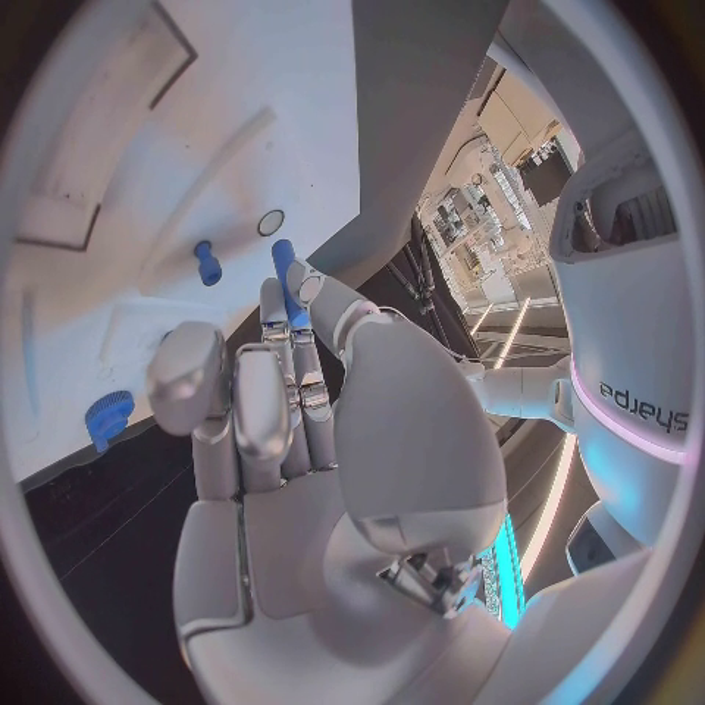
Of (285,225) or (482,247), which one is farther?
(482,247)

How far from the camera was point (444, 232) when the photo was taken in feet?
10.42

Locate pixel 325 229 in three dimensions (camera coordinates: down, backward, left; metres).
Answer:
(-0.105, -0.198, 0.021)

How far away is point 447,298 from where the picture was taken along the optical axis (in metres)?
1.43

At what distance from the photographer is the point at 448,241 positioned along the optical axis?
3.20 m

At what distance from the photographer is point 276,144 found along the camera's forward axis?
8.0 centimetres

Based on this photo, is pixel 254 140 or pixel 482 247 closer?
pixel 254 140

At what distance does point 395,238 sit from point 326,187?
360 mm

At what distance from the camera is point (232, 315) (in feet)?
0.66

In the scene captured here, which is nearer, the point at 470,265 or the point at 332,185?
the point at 332,185

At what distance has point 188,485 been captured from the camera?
0.57m

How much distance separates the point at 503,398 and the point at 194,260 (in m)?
0.52

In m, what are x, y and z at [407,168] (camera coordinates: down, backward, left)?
(-0.173, -0.189, -0.074)

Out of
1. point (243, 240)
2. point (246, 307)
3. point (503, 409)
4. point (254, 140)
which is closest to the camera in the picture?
point (254, 140)

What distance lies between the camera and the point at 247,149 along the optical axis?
0.07 m

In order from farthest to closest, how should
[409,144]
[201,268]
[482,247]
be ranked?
[482,247]
[409,144]
[201,268]

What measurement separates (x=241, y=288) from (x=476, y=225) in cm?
394.4

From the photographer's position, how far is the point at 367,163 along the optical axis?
14.6 centimetres

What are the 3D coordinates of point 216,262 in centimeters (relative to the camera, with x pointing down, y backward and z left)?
(-4.2, -9.7, 7.5)

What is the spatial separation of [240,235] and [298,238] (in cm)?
7.0

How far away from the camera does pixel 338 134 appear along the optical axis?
0.10m

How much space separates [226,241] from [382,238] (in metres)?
0.33

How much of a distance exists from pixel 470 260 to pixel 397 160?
13.172 ft
